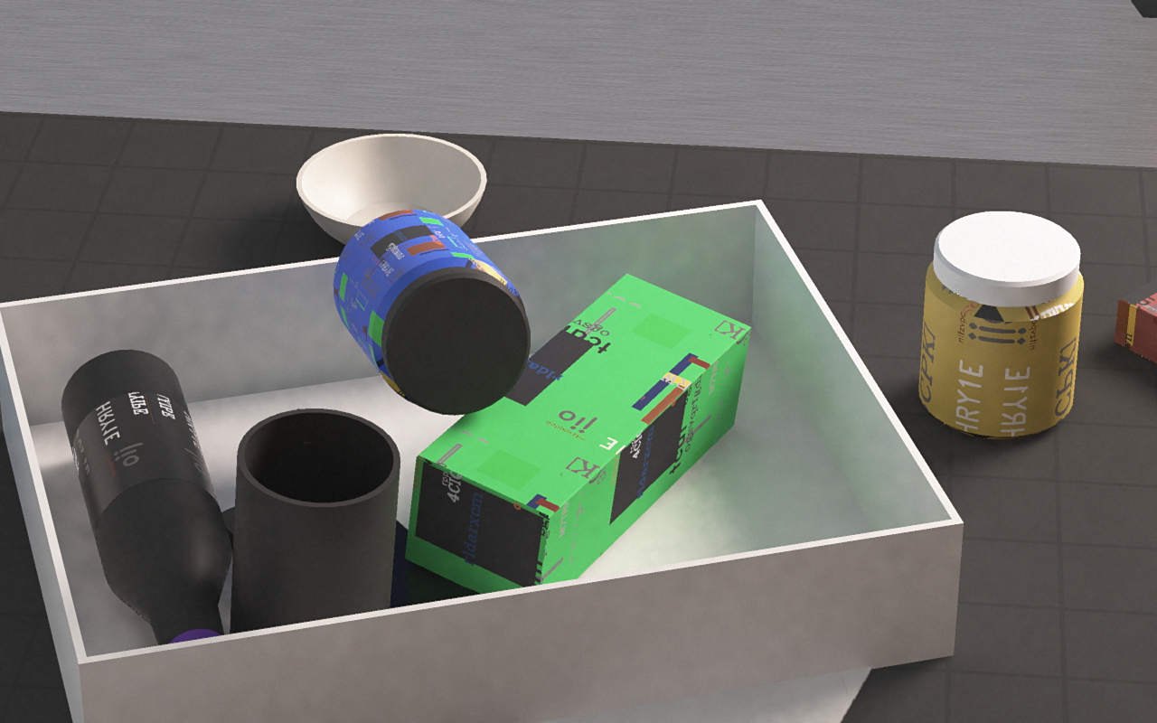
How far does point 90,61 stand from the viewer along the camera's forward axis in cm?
381.9

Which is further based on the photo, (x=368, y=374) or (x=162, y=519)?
(x=368, y=374)

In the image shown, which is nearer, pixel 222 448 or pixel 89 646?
pixel 89 646

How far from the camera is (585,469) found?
64.01 inches

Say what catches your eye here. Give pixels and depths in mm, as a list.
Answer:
- box (578,442): 1642 mm
- bowl (389,181): 1963 mm

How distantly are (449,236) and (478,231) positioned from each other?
0.26 metres

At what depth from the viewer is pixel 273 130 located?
2.04 meters

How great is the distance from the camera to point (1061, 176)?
199.3 cm

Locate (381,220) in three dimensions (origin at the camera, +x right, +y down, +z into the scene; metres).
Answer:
(-0.096, -0.069, 1.715)

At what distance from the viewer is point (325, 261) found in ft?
5.80

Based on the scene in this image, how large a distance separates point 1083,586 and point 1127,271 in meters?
0.29

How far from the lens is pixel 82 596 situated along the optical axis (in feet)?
5.42

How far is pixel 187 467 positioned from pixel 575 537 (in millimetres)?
185

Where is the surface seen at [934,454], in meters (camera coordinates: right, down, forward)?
(0.178, 0.046, 1.757)

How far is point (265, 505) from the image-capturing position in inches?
59.83

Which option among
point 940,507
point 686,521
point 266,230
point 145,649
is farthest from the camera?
point 266,230

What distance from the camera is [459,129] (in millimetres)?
3691

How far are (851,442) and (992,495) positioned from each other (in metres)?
0.08
